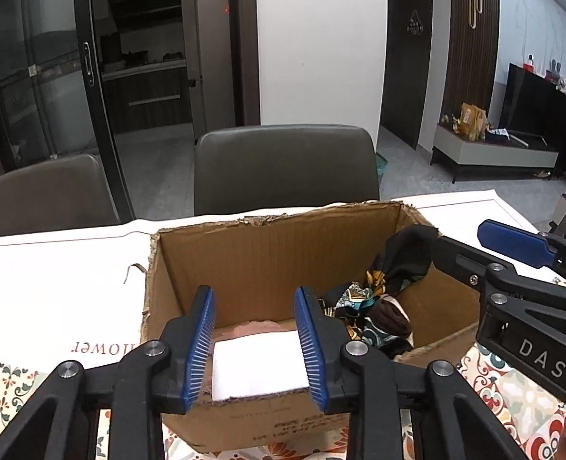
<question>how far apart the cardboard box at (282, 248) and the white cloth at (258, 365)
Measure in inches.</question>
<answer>4.0in</answer>
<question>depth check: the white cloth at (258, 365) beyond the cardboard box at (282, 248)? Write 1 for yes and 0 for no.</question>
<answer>0</answer>
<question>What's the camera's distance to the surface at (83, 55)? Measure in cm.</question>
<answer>89.8cm</answer>
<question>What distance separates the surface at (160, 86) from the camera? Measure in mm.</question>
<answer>2656mm</answer>
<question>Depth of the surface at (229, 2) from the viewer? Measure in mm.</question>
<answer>959mm</answer>
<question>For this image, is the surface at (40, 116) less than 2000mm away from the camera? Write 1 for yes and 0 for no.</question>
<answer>1</answer>
